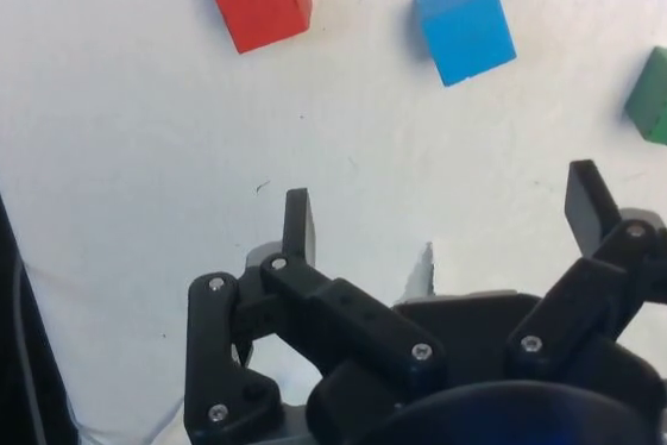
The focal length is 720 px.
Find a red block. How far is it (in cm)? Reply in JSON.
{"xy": [258, 19], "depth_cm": 46.4}
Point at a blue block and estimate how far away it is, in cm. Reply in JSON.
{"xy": [466, 31], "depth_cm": 46.2}
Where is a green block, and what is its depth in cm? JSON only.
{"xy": [662, 105], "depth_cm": 49.4}
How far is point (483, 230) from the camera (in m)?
0.627
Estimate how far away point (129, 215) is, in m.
0.636
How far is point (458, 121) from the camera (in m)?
0.560
